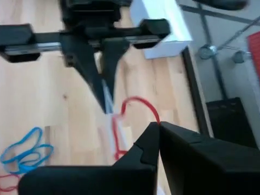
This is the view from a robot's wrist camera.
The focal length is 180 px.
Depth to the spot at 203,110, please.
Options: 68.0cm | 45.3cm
45.3cm
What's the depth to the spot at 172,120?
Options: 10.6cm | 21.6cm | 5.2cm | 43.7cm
43.7cm
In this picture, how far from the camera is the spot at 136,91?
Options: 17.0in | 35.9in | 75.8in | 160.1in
17.0in
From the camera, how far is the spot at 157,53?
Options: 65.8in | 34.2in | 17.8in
17.8in
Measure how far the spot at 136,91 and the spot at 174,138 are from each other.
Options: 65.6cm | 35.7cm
35.7cm
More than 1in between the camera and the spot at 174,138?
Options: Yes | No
Yes
